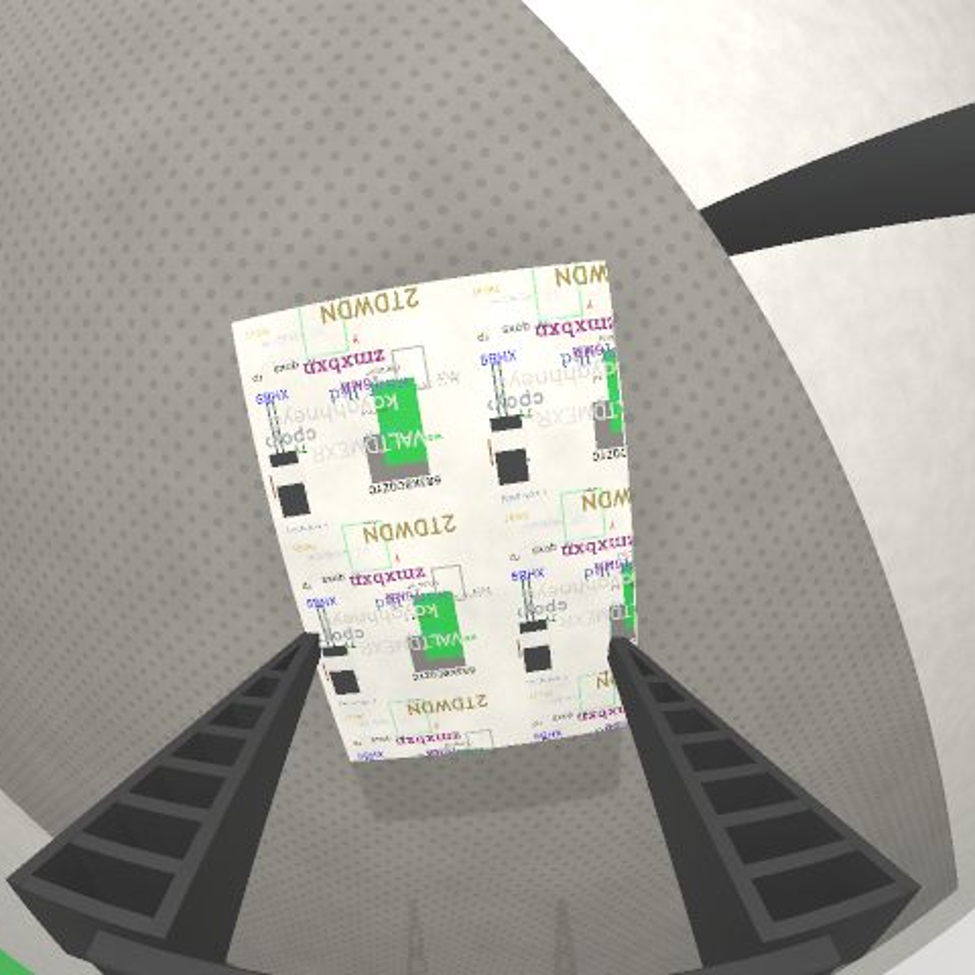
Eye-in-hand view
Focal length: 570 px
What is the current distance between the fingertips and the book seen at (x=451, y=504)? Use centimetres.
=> 7.7 cm
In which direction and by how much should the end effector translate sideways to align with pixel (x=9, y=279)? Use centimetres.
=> left: 24.0 cm
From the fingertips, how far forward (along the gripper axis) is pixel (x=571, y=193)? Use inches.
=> 4.3 in
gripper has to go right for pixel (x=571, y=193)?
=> yes
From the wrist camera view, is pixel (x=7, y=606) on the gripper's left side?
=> yes
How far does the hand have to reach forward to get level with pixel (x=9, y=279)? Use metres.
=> 0.107 m
